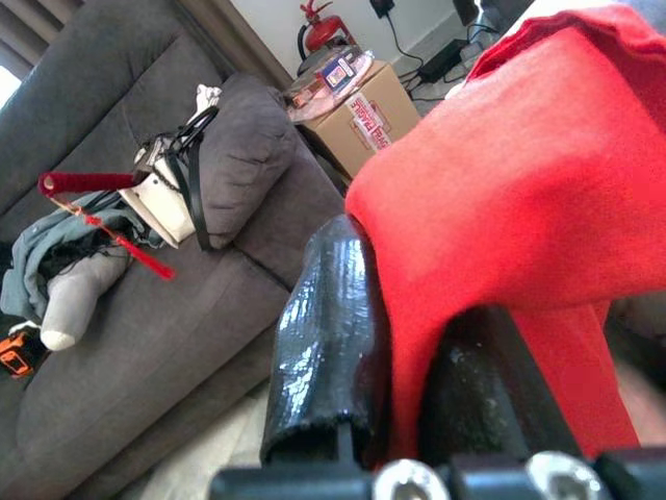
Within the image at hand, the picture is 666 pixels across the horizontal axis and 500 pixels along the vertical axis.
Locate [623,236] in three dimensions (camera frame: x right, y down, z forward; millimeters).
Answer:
(43, -1, 62)

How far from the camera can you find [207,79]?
113.8 cm

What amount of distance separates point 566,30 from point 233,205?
0.716 m

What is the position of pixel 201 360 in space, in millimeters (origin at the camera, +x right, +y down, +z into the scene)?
(-281, 257, 901)

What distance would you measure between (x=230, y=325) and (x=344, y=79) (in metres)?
0.603

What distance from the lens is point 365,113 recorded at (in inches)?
38.35

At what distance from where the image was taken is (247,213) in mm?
769

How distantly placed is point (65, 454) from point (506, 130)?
1.163 meters

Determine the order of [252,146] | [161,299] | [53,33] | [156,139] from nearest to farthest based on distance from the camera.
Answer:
[252,146]
[161,299]
[156,139]
[53,33]

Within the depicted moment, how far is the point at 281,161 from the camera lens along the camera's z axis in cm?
74.8

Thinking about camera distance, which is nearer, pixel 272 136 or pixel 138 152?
pixel 272 136

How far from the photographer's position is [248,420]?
1.095m

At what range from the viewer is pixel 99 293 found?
0.914 metres

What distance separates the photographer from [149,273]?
93.6 cm

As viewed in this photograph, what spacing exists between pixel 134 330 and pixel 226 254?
25.9 cm

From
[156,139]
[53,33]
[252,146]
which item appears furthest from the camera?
[53,33]

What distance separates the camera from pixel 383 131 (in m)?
1.008

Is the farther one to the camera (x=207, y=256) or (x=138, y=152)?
(x=138, y=152)

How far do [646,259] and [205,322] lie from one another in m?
0.867

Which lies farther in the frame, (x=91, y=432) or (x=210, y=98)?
(x=210, y=98)

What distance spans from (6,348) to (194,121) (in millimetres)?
748

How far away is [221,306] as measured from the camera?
85.1cm

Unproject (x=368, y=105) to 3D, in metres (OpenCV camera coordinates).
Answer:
(0.085, -0.313, 0.968)
